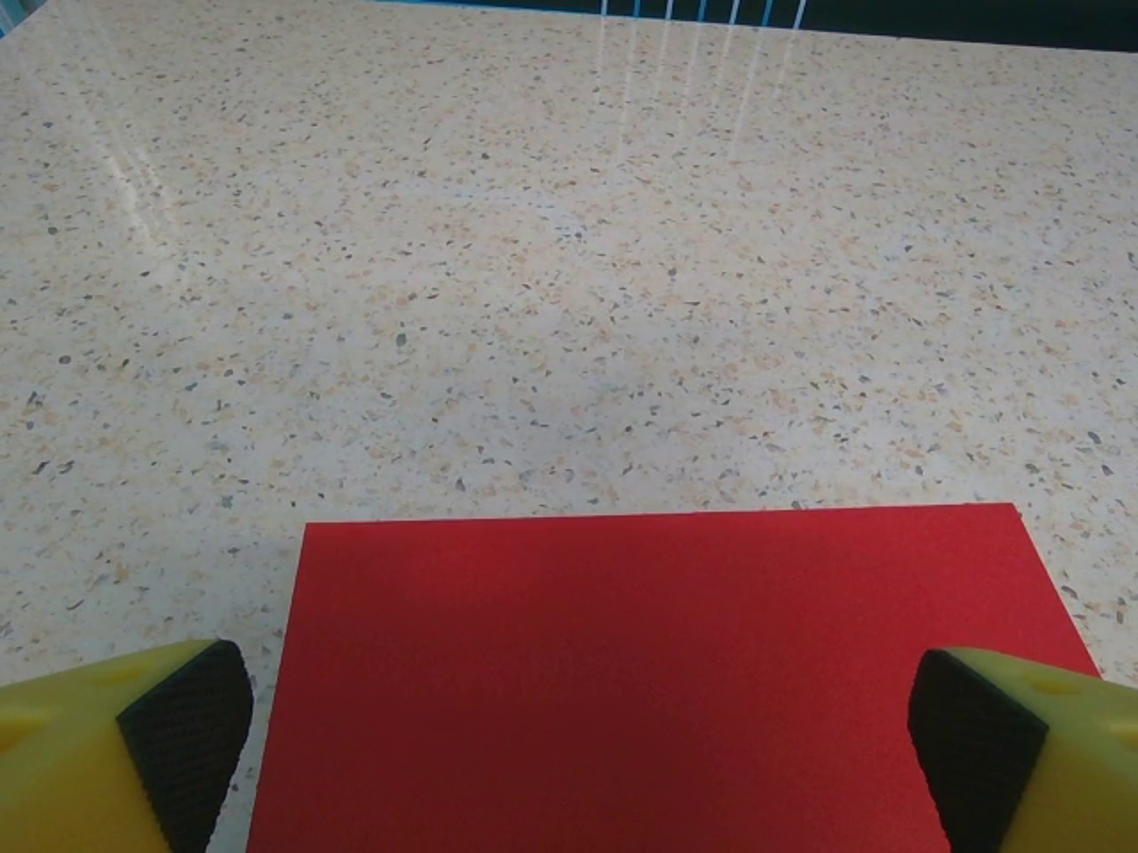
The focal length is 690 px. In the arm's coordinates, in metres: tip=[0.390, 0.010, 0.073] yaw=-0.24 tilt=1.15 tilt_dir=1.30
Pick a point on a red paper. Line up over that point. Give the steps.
Red paper: pixel (642, 683)
Spot straight below the gripper: (559, 783)
Error right in the picture ~ 0.018 m
Error up in the picture ~ 0.021 m
Picture right, in the arm's axes = (cos(yaw), sin(yaw)) = (cos(-0.24), sin(-0.24)) = (0.971, -0.238)
Picture up, in the arm's axes = (-sin(yaw), cos(yaw)) = (0.238, 0.971)
Move = error right * picture right + error up * picture up = 0.018 * (0.971, -0.238) + 0.021 * (0.238, 0.971) = (0.022, 0.016) m
New position = tip + move = (0.390, 0.010) + (0.022, 0.016) = (0.412, 0.026) m
Length of the move = sqrt(0.022**2 + 0.016**2) = 0.027 m
Lined up already (within 0.02 m)? 0.027 >= 0.02, so no
